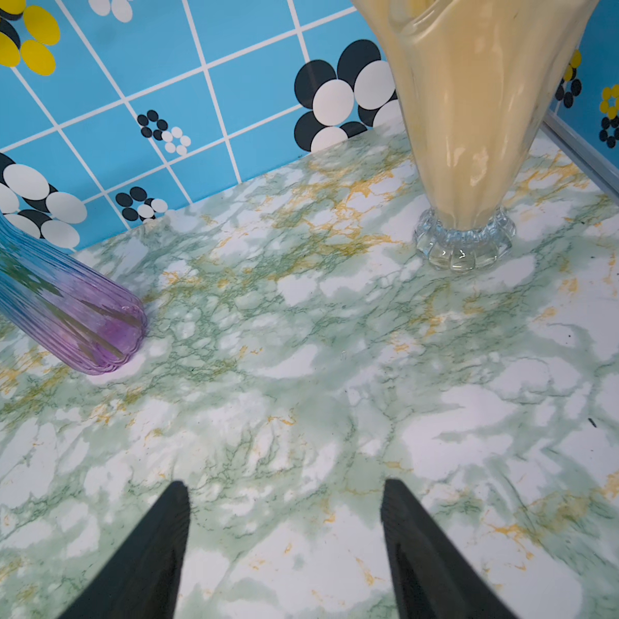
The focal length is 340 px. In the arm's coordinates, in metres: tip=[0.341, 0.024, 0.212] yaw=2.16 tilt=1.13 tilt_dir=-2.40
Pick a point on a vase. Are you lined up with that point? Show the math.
Vase: pixel (83, 316)
Spot straight below the gripper: (366, 549)
Offset right in the picture ≈ -0.253 m
Offset up in the picture ≈ 0.185 m
Picture right, in the arm's axes = (cos(yaw), sin(yaw)) = (cos(2.16), sin(2.16)) = (-0.556, 0.831)
Picture up, in the arm's axes = (-sin(yaw), cos(yaw)) = (-0.831, -0.556)
Move = offset right × picture right + offset up × picture up = -0.253 × (-0.556, 0.831) + 0.185 × (-0.831, -0.556) = (-0.013, -0.313) m
New position = tip + move = (0.341, 0.024) + (-0.013, -0.313) = (0.328, -0.289) m
Distance to move = √((-0.013)² + (-0.313)²) = 0.313 m
Lined up (within 0.02 m)? 0.313 ≥ 0.02, so no
